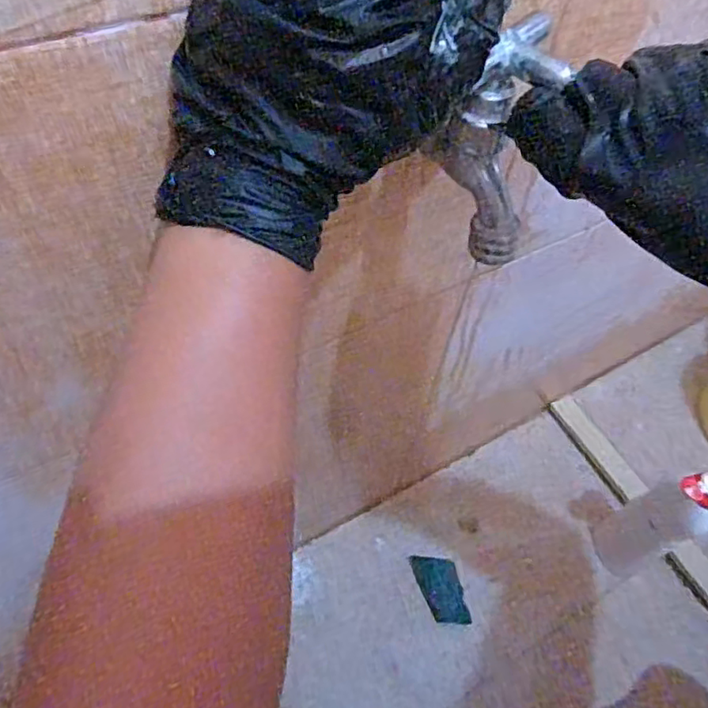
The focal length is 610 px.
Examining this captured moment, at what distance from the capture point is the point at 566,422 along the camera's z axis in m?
0.90

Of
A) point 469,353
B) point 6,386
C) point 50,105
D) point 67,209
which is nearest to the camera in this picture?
point 50,105

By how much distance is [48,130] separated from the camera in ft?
0.69

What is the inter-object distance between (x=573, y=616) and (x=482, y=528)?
14.3 cm

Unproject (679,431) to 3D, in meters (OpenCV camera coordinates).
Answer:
(0.467, 0.108, 0.885)

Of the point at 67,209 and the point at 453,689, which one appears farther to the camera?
the point at 453,689

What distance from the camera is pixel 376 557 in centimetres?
79.6

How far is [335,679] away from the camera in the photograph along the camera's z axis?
720 mm

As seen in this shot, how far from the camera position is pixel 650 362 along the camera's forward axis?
36.50 inches

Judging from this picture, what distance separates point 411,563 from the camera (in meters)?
0.80

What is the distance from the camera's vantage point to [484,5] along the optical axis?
0.18m

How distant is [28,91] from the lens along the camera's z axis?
0.635 ft

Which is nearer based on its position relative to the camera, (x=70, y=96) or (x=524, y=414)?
(x=70, y=96)

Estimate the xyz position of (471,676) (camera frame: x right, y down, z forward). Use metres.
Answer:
(0.135, 0.364, 0.737)

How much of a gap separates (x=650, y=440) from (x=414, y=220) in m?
0.67

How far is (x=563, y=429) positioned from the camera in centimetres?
89.8

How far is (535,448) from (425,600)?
0.26 meters

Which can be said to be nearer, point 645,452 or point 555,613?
point 555,613

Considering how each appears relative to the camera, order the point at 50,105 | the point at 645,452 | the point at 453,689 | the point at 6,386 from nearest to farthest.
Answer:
the point at 50,105, the point at 6,386, the point at 453,689, the point at 645,452

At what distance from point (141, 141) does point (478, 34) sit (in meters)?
0.13

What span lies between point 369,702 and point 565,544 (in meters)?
0.31

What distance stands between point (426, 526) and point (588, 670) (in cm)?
24.0

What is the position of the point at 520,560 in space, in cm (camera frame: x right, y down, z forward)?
(21.2, 25.9, 80.5)
